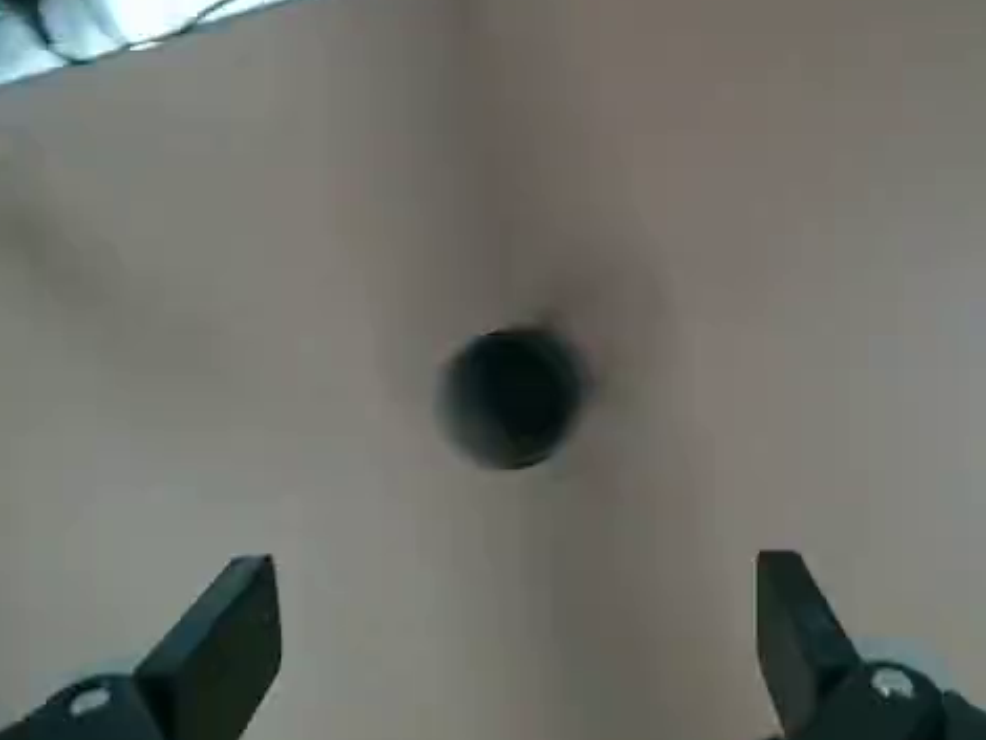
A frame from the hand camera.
Input: Is the width of the holder above 80 mm? True or false?
Output: true
Input: camera to the holder distance pls
Tell me briefly.
Output: 604 mm.
